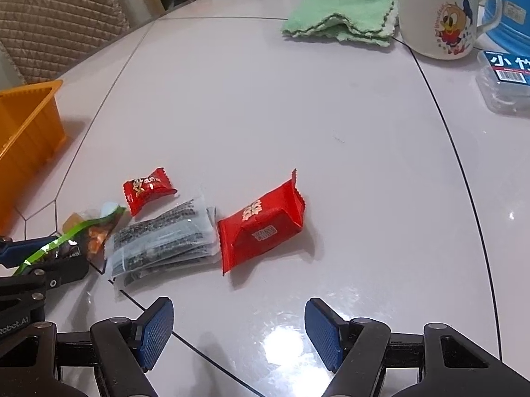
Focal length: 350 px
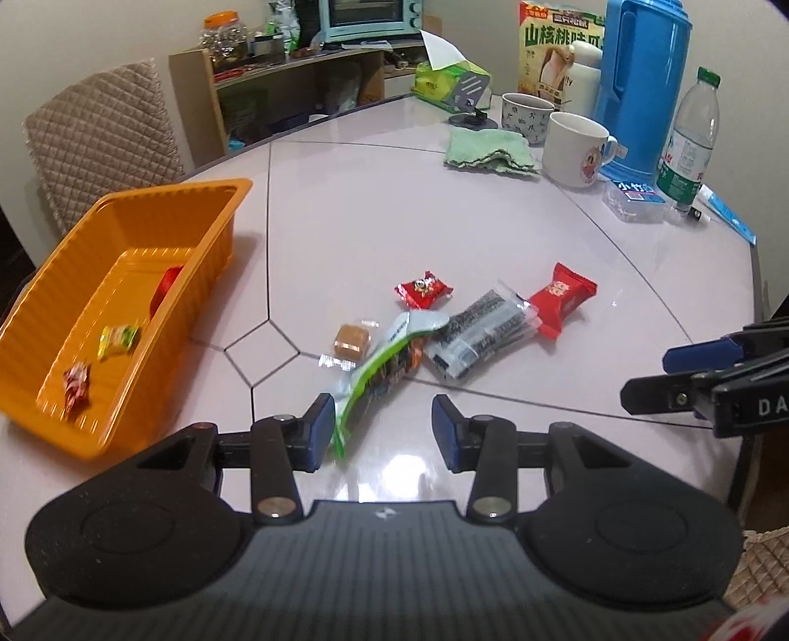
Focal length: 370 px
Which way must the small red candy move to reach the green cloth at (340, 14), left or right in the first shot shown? right
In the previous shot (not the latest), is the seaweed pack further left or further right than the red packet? left
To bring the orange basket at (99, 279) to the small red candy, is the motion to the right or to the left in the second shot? right
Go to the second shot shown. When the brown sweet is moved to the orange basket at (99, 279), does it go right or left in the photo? left
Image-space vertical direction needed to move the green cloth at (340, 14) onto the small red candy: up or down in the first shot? down
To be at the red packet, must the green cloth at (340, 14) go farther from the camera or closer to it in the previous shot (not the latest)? closer
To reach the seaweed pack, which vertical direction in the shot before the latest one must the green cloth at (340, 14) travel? down
